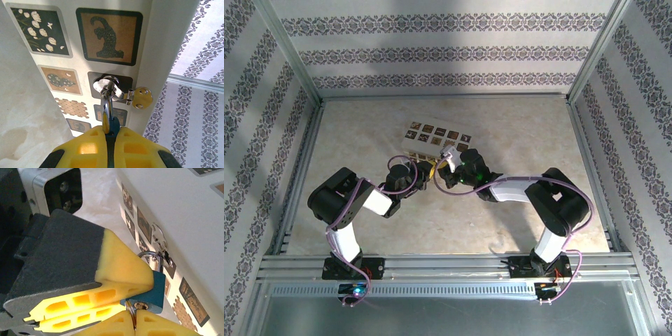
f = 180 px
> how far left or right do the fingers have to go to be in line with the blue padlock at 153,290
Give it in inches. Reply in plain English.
From here, 0.5 inches right.
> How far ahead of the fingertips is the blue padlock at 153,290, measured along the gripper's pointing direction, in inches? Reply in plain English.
0.6 inches from the fingertips.
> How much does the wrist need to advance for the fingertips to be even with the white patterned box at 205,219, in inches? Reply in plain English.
1.9 inches more.
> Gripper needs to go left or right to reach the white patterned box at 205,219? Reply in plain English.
Looks like right.
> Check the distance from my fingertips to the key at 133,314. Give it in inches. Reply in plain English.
approx 0.4 inches
